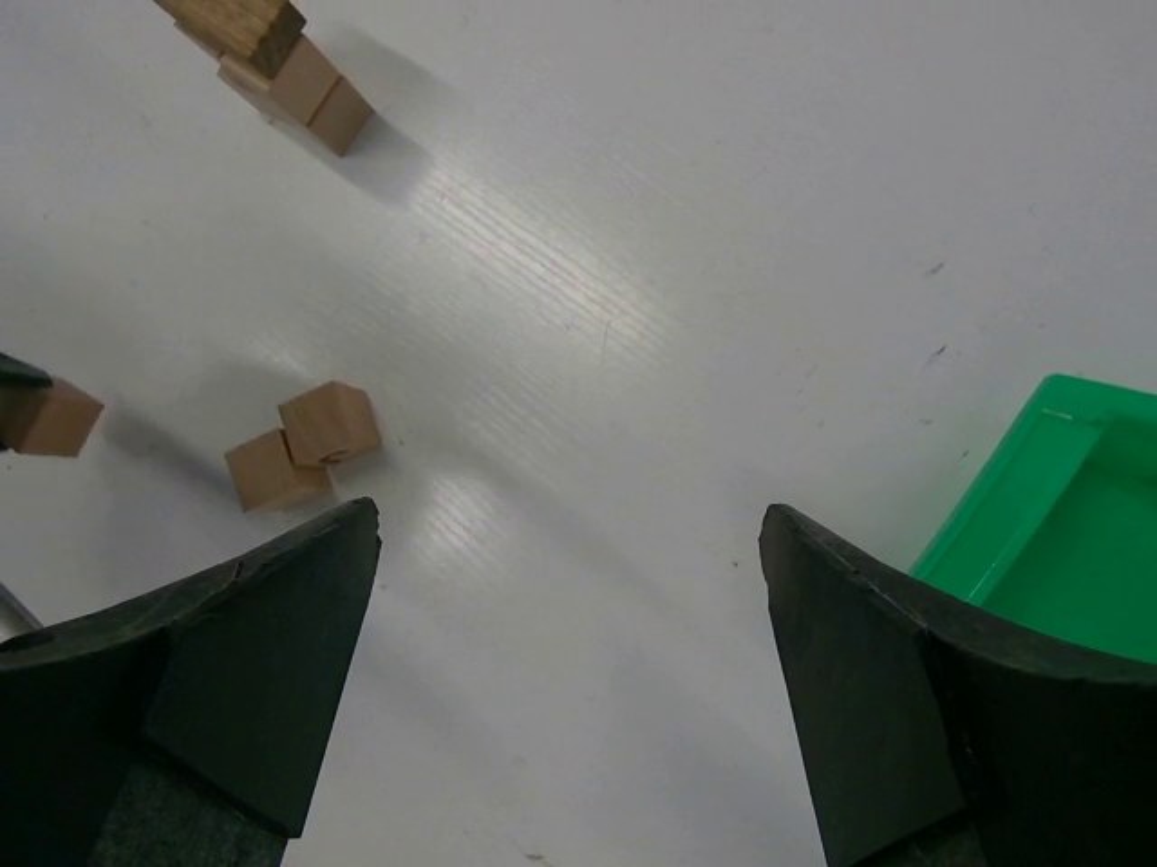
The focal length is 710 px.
**In the picture, is the plain wooden cube located at 49,423 further left or further right than the block located at 331,428?**
left

**Does the block located at 331,428 have a width below 8 centimeters? Write 1 for yes and 0 for no.**
1

